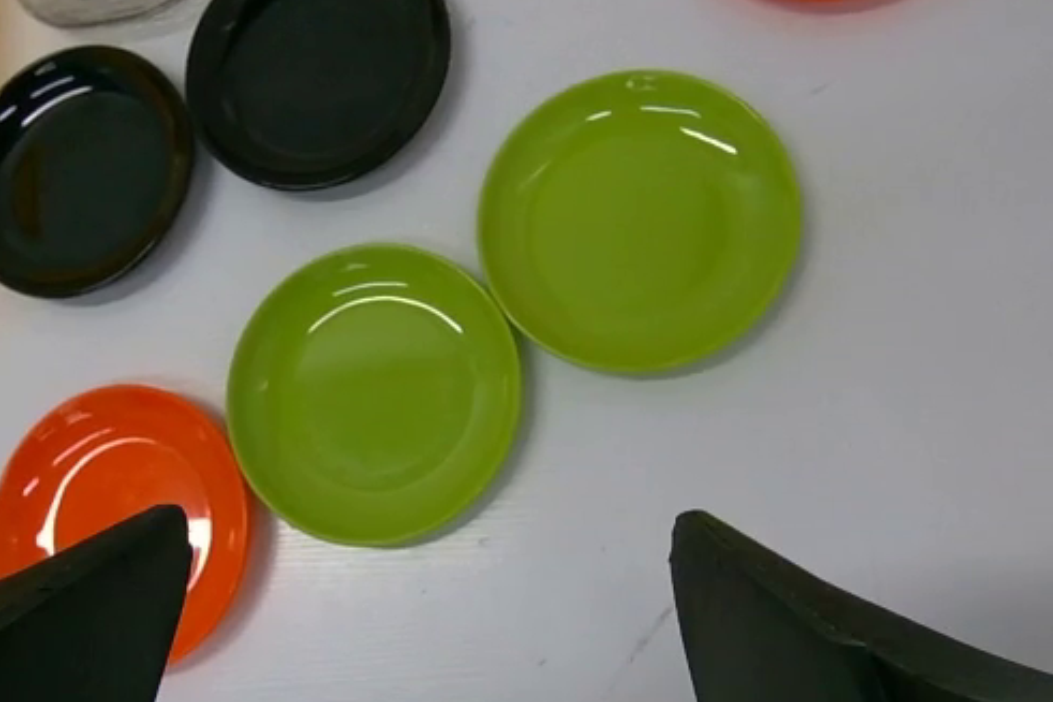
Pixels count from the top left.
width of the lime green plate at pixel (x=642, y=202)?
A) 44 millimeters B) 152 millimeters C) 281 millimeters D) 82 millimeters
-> B
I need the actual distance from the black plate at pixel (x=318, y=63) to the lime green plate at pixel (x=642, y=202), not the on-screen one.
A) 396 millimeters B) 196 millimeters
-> B
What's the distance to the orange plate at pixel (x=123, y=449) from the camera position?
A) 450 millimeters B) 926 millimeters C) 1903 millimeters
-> A
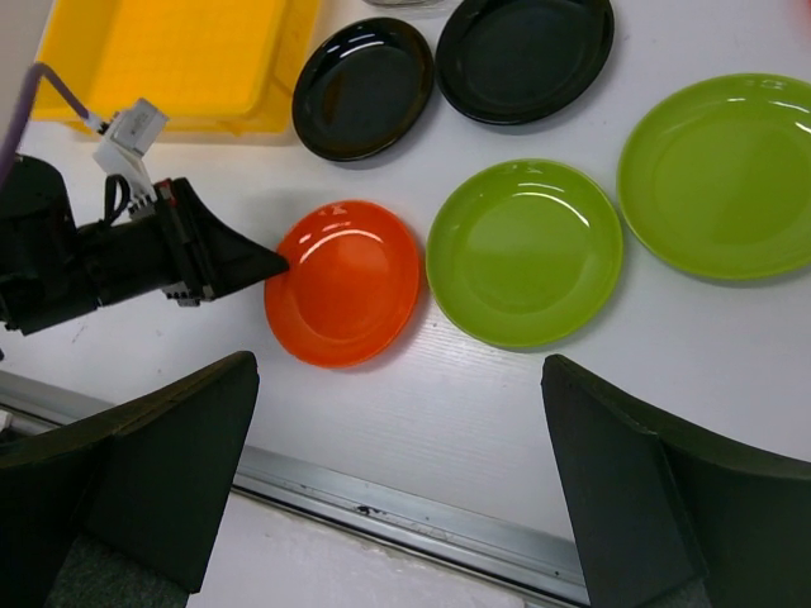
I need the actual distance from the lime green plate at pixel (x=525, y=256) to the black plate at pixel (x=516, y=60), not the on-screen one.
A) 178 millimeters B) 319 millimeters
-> A
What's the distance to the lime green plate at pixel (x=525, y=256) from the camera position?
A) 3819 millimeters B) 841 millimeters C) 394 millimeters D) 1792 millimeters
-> C
